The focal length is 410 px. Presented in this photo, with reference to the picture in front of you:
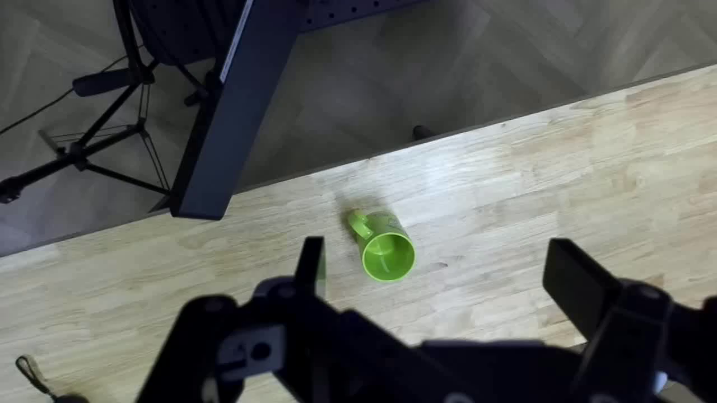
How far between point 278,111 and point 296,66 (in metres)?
0.15

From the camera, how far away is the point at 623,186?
756 millimetres

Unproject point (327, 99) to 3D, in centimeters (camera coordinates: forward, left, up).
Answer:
(131.4, 10.4, 33.2)

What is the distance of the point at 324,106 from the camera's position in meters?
1.32

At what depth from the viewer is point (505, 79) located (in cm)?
135.8

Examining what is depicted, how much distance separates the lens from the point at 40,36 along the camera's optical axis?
116.1cm

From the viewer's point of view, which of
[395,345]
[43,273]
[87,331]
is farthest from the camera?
[87,331]

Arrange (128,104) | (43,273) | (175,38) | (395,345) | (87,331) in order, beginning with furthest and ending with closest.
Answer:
(128,104) > (175,38) > (87,331) > (43,273) > (395,345)

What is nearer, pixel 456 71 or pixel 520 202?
pixel 520 202

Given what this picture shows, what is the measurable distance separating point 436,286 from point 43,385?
737 millimetres

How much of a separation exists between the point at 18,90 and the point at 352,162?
3.764 ft

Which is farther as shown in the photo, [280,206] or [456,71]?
[456,71]

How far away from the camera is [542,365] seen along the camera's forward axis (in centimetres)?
9.0

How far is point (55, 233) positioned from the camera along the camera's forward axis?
1359mm

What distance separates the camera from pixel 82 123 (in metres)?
1.26

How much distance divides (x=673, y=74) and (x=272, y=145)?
104.4cm

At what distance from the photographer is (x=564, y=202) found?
2.469 ft

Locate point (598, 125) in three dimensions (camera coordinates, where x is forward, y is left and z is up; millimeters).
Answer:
(708, -410, 134)

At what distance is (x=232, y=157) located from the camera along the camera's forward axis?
0.28 m

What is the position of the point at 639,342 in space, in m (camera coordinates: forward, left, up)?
(0.088, -0.060, -0.030)

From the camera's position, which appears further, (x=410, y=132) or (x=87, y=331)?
(x=410, y=132)

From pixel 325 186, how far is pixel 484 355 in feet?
1.98

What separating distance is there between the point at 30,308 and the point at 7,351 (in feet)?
0.34
